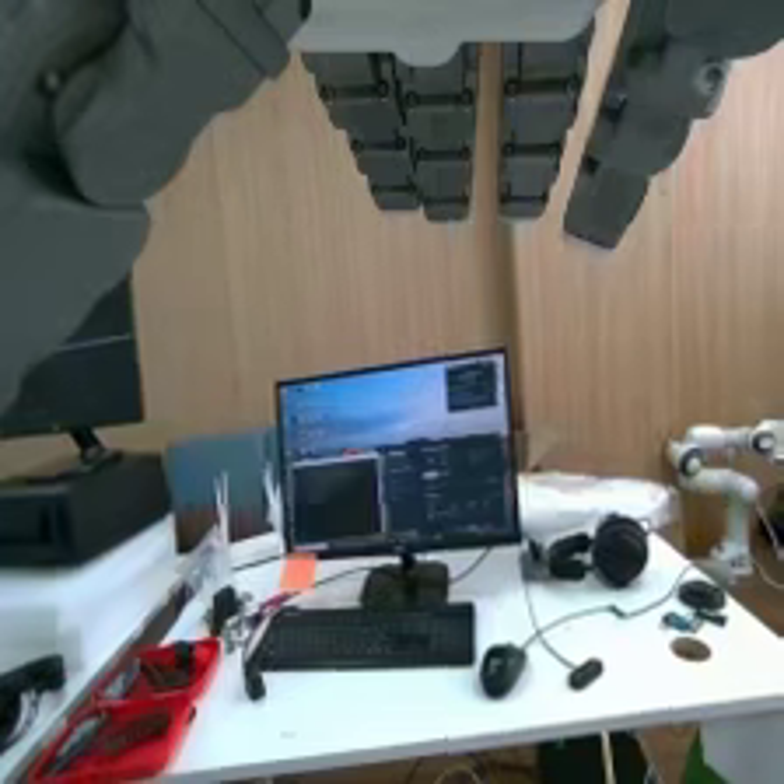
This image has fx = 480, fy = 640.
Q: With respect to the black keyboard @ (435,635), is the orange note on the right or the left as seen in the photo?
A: left
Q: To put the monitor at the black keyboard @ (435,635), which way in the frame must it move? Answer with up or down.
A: down
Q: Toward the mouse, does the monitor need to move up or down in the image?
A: down
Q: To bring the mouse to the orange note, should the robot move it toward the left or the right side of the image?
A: left
